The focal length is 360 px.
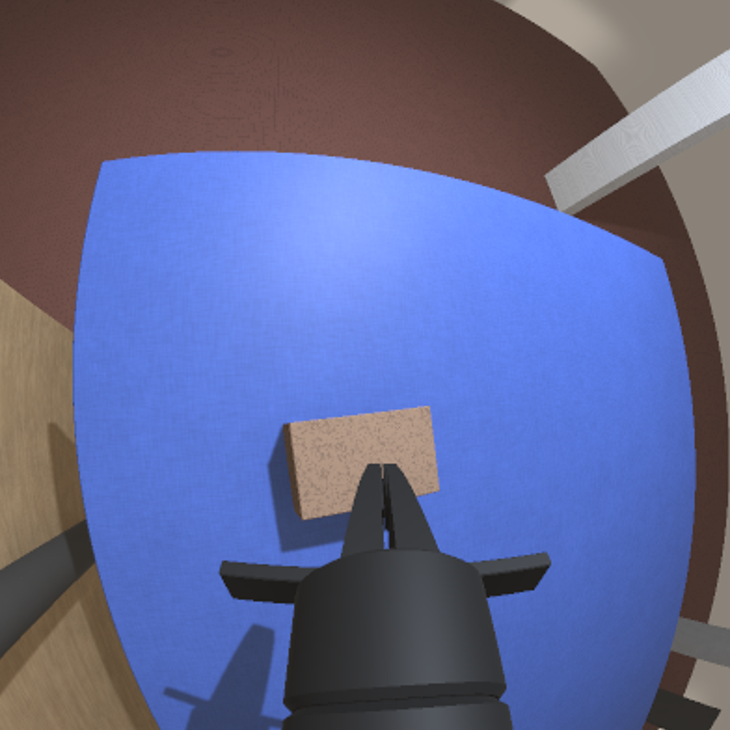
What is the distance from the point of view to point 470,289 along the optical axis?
1.204 ft

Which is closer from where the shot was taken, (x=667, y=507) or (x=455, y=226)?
(x=455, y=226)

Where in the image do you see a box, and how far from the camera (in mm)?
(347, 453), 251 mm

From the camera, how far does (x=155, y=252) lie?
0.855ft

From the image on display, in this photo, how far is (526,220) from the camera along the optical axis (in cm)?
43.1

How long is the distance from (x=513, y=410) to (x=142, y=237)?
397mm

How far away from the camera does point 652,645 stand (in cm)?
44.2

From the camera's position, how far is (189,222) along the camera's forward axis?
0.903 feet

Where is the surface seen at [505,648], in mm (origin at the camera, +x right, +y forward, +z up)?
(172, 308, -330)

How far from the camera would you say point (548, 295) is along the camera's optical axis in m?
0.416

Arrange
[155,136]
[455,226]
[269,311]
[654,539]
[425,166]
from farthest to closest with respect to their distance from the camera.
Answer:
[425,166] → [155,136] → [654,539] → [455,226] → [269,311]

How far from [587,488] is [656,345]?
361mm

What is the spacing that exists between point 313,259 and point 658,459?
647mm

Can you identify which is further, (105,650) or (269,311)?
(105,650)

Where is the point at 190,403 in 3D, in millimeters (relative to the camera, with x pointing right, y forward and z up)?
(-133, 252, -28)

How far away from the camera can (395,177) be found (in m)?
0.363

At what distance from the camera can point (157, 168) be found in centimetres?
27.2

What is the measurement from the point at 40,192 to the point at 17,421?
2.966 ft
